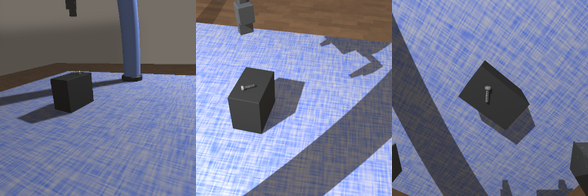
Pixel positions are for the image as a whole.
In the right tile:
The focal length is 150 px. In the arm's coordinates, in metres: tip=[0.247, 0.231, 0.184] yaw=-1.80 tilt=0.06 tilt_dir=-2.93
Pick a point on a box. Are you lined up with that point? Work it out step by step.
Box: at (499, 96)
Going straight down, the gripper lands at: (490, 89)
Offset right in the image ≈ 0.014 m
Offset up in the image ≈ -0.014 m
Image right, in the arm's axes = (cos(yaw), sin(yaw)) = (cos(-1.80), sin(-1.80)) = (-0.227, -0.974)
Image up, in the arm's axes = (-sin(yaw), cos(yaw)) = (0.974, -0.227)
Move = offset right × image right + offset up × image up = 0.014 × (-0.227, -0.974) + (-0.014) × (0.974, -0.227) = (-0.017, -0.010) m
Goal = tip + move = (0.247, 0.231) + (-0.017, -0.010) = (0.230, 0.221) m
Length of the move = √((-0.017)² + (-0.010)²) = 0.01972 m
Lined up (within 0.02 m)? 0.01972 < 0.02, so yes
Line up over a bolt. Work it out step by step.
Bolt: at (487, 92)
Going straight down, the gripper lands at: (490, 89)
Offset right in the image ≈ -0.005 m
Offset up in the image ≈ -0.006 m
Image right, in the arm's axes = (cos(yaw), sin(yaw)) = (cos(-1.80), sin(-1.80)) = (-0.227, -0.974)
Image up, in the arm's axes = (-sin(yaw), cos(yaw)) = (0.974, -0.227)
Move = offset right × image right + offset up × image up = -0.005 × (-0.227, -0.974) + (-0.006) × (0.974, -0.227) = (-0.005, 0.006) m
Goal = tip + move = (0.247, 0.231) + (-0.005, 0.006) = (0.242, 0.237) m
Length of the move = √((-0.005)² + 0.006²) = 0.008 m
Lined up to begin with (within 0.02 m)? 0.008 < 0.02, so yes
